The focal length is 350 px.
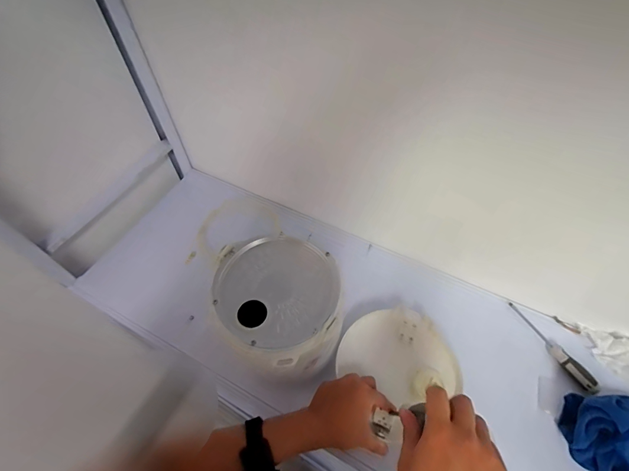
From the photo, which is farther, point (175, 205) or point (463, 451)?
point (175, 205)

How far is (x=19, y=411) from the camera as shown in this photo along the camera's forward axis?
2.191 ft

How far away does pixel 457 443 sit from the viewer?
0.314 meters

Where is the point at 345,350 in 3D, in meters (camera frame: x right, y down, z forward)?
(0.053, 0.197, 0.593)

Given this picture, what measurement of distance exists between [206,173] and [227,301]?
55.7 cm

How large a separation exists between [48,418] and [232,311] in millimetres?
526

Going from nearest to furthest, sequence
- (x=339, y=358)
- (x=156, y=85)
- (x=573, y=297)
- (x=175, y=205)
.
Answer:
(x=339, y=358) → (x=573, y=297) → (x=156, y=85) → (x=175, y=205)

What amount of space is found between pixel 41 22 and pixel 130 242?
18.83 inches

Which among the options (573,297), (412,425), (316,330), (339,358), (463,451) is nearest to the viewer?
(463,451)

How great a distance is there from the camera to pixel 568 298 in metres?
0.674

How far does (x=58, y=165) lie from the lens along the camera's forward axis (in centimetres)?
73.4

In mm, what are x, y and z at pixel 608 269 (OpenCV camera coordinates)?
(536, 62, 631)

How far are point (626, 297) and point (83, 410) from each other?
1076 millimetres

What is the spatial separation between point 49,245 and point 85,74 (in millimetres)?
345

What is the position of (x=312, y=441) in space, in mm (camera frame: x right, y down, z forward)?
(-3, 277, 465)

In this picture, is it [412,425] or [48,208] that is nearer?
[412,425]

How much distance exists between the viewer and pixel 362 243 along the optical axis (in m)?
0.801

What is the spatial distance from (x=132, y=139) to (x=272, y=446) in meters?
0.790

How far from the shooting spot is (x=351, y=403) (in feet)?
1.602

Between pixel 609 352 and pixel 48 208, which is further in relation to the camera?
pixel 48 208

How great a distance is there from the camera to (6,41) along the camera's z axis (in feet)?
1.419

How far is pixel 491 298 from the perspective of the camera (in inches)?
28.03

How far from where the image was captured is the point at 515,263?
0.718 m
